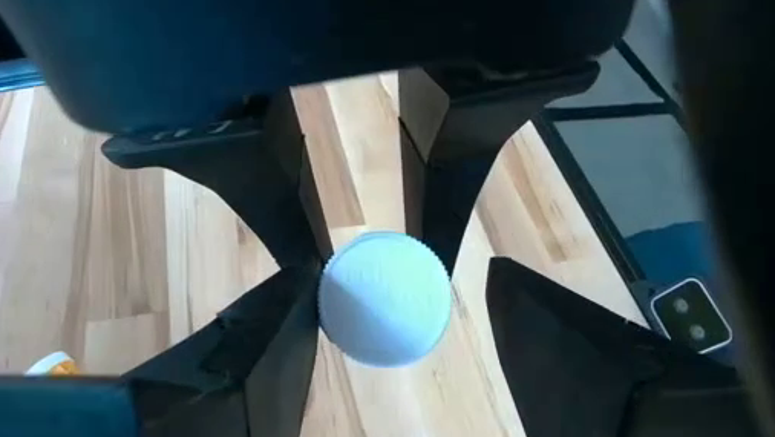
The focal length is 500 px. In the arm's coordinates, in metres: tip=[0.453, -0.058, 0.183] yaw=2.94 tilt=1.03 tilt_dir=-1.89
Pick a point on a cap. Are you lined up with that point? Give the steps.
Cap: at (383, 299)
Going straight down, the gripper lands at: (413, 280)
Offset right in the image ≈ -0.008 m
Offset up in the image ≈ -0.009 m
Image right, in the arm's axes = (cos(yaw), sin(yaw)) = (cos(2.94), sin(2.94)) = (-0.980, 0.200)
Image up, in the arm's axes = (-sin(yaw), cos(yaw)) = (-0.200, -0.980)
Move = offset right * image right + offset up * image up = -0.008 * (-0.980, 0.200) + (-0.009) * (-0.200, -0.980) = (0.010, 0.007) m
Target = tip + move = (0.453, -0.058) + (0.010, 0.007) = (0.463, -0.051) m
Length of the move = sqrt(0.010^2 + 0.007^2) = 0.012 m
Lined up (within 0.02 m)? 0.012 < 0.02, so yes
